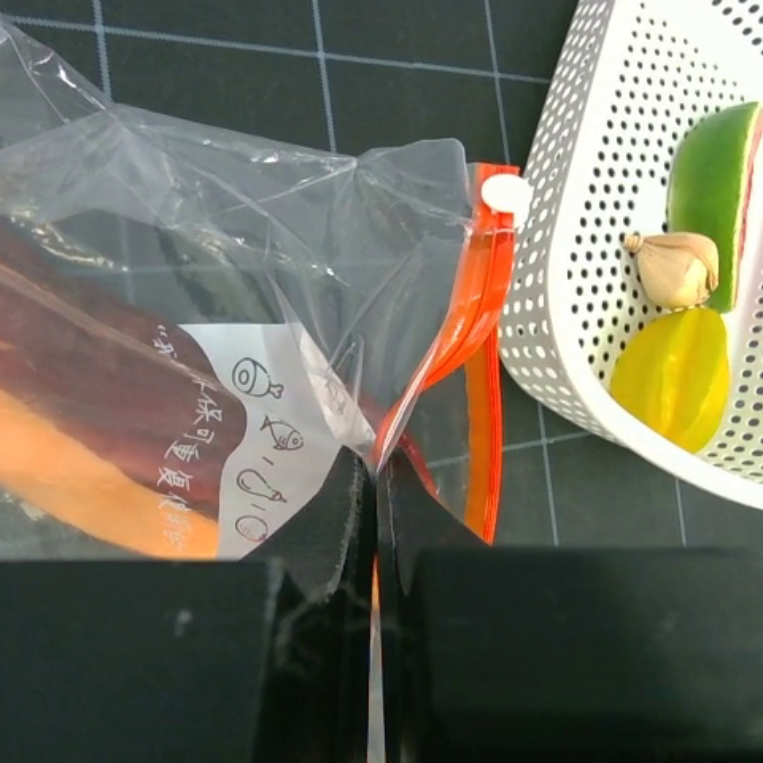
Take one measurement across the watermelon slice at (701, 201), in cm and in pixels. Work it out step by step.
True size ≈ 4.7 cm
Opposite edges: (670, 197), (747, 208)
Size in pixels = √((747 − 670)² + (208 − 197)²) = 78 px
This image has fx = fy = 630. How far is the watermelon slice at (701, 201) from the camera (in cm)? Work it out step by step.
Distance = focal length × true size ÷ size in pixels = 630 × 4.7 ÷ 78 = 38.0 cm
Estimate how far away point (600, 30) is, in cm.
30.9
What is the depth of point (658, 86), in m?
0.410
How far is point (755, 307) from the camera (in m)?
0.429
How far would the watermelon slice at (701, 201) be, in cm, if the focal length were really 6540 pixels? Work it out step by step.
Distance = focal length × true size ÷ size in pixels = 6540 × 4.7 ÷ 78 = 394.1 cm
